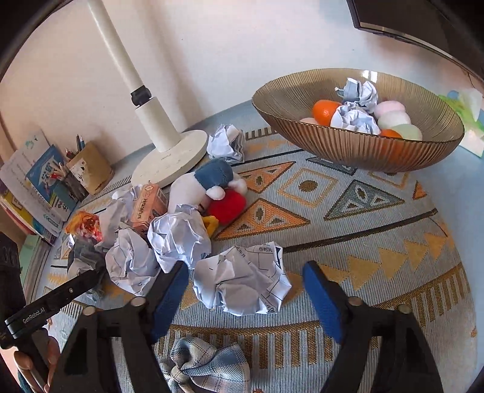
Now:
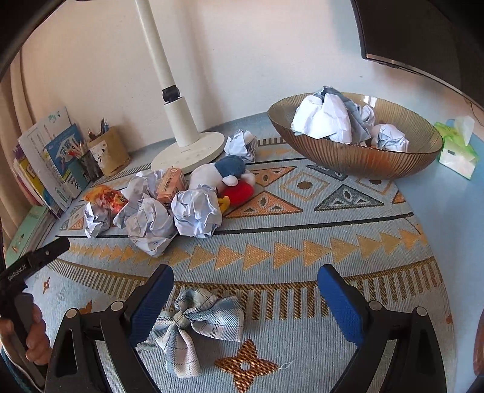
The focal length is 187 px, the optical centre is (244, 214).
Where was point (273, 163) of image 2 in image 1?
[266, 160]
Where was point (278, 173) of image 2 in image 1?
[273, 172]
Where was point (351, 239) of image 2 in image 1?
[372, 255]
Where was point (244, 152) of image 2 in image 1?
[230, 152]
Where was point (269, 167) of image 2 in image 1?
[262, 165]
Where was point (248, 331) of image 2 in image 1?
[256, 381]
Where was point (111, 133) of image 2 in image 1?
[88, 149]
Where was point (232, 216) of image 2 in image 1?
[223, 238]
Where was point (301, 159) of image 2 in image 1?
[299, 151]
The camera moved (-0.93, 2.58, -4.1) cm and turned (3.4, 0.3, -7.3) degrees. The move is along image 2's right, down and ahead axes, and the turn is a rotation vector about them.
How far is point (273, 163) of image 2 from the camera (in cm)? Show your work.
Match in image 1: (266, 160)
Lens distortion: small
With the camera's turn undone = (266, 160) rotated by (-3.4, -0.3, 7.3) degrees = (271, 175)
Disparity in y = 175 − 163 = 12 px
Pixels from centre = 175 − 214 = -39 px
Depth = (focal length × move down − pixels from centre × move ahead) / disparity = (187 × 2.58 − (-39) × (-4.1)) / 12 = (482.46 − 159.9) / 12 = 322.56 / 12 = 26.9 cm
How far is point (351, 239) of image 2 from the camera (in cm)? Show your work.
Match in image 1: (372, 255)
Lens distortion: too large to triangulate
Depth by eye ≈ 15.2 cm
